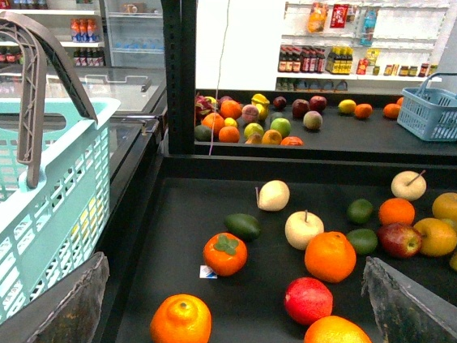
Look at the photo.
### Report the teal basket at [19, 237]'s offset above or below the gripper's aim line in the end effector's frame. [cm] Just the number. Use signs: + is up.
-8.6

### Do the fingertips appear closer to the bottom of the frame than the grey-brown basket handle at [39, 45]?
Yes

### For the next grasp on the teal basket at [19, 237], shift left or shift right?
left

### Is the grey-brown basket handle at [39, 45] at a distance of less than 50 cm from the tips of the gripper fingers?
Yes

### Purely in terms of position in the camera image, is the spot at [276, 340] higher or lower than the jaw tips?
Lower

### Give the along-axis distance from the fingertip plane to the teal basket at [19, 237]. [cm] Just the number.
12.9

